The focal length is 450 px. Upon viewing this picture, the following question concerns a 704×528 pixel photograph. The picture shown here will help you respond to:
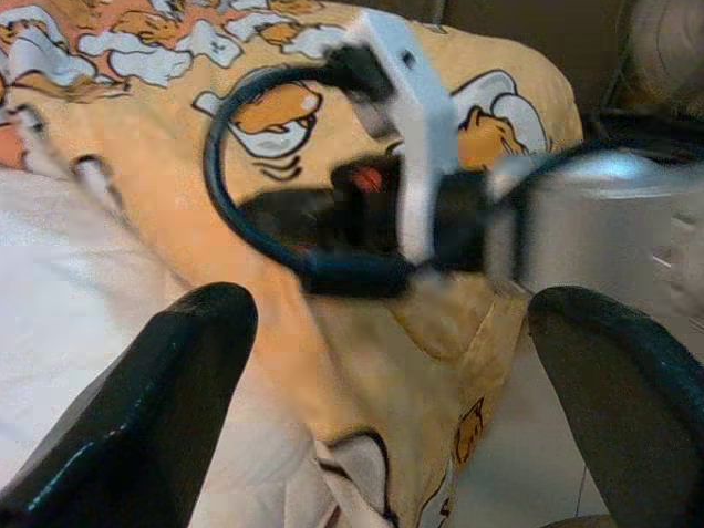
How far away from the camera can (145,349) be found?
0.069 m

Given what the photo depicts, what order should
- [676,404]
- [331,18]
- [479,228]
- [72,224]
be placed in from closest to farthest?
[676,404] < [479,228] < [72,224] < [331,18]

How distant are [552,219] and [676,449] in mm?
112

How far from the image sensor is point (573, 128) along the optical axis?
73.0 centimetres

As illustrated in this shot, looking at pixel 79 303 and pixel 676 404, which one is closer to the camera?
pixel 676 404

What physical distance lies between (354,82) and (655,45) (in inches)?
39.85

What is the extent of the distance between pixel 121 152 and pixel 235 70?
25.8cm

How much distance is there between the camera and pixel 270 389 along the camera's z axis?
29.2 cm

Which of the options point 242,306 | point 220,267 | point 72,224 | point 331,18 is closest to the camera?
point 242,306

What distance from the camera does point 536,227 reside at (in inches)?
6.51

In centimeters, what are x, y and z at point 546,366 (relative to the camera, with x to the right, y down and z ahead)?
(4.2, 2.2, 9.7)

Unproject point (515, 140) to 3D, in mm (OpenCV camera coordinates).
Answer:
(202, -153, 554)

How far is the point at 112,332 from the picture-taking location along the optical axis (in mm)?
312

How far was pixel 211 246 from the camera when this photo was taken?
308 mm

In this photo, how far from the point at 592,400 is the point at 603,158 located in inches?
4.44

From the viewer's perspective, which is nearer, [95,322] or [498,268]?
[498,268]

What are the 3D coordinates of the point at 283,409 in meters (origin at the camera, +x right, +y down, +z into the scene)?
(-0.043, 0.093, 0.290)

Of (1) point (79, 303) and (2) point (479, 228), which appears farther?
(1) point (79, 303)

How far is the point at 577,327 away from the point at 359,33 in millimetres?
135

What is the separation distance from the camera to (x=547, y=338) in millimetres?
96

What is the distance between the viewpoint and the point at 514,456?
855 millimetres

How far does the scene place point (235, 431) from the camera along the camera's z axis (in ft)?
0.914

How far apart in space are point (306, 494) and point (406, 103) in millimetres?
242
